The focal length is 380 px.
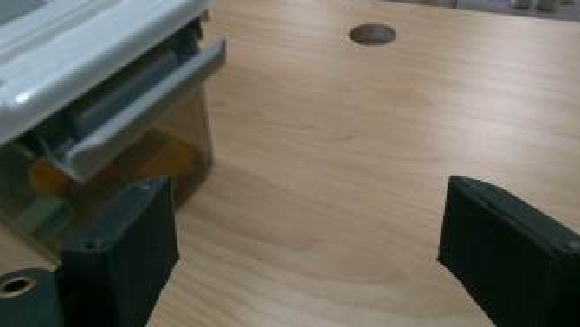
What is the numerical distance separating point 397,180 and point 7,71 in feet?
0.726

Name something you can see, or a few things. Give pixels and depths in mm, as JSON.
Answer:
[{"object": "white lid", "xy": [42, 26], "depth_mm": 160}, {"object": "grey latch", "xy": [141, 104], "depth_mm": 152}]

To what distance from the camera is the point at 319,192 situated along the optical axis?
0.255m

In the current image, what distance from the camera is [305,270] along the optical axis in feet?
0.705

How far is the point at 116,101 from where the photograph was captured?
15.6cm

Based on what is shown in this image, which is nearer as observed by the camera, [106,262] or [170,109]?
[106,262]

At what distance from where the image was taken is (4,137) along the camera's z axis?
124mm

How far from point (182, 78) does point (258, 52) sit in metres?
0.246

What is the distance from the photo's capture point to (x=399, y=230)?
230 mm

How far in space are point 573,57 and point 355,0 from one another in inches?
9.28

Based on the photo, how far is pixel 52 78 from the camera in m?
0.134

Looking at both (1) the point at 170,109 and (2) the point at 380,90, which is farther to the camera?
(2) the point at 380,90

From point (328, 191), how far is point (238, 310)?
9.8 cm

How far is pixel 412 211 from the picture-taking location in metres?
0.240

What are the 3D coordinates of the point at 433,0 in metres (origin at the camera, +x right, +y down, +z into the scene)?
(0.643, -0.729, 1.721)

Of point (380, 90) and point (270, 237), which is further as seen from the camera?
point (380, 90)

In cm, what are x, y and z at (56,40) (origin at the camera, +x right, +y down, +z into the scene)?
(-10.0, -5.3, 15.9)

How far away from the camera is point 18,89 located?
0.128m
